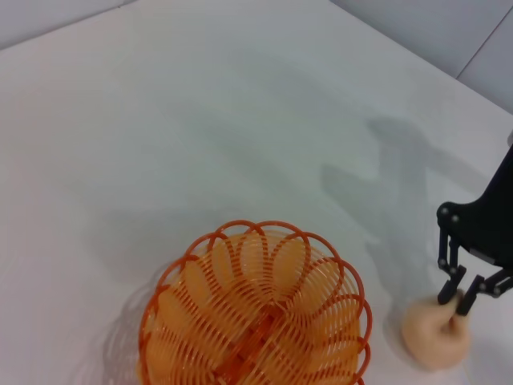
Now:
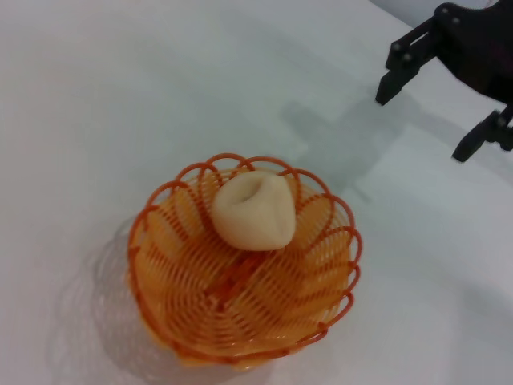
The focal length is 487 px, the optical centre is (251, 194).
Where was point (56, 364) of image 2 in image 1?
out of view
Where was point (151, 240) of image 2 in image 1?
[162, 321]
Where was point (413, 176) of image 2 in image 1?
[419, 222]
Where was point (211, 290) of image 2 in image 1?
[220, 370]
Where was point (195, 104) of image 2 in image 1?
[203, 155]
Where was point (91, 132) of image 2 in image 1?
[100, 193]
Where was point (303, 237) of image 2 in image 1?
[311, 302]
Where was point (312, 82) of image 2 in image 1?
[318, 123]
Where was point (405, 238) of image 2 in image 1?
[412, 292]
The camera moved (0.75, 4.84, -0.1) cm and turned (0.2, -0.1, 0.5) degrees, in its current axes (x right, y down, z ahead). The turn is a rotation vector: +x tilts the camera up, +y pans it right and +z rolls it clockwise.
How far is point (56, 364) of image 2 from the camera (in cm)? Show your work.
Same point in image 1: out of view, so can't triangulate
Depth by eye ≈ 25.4 cm
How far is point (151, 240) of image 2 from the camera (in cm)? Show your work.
Same point in image 1: (162, 321)
Lens distortion: small
Without the rotation = (162, 321) rotated by (-0.2, 0.1, -0.5) degrees = (164, 324)
Disparity in y = 324 - 240 = 84 px
Pixels from centre = 324 - 194 = 130 px
Depth = (focal length × move down - pixels from centre × move ahead) / disparity = (487 × 4.84 - 130 × (-0.1)) / 84 = (2357.08 - (-13)) / 84 = 2370.08 / 84 = 28.2 cm
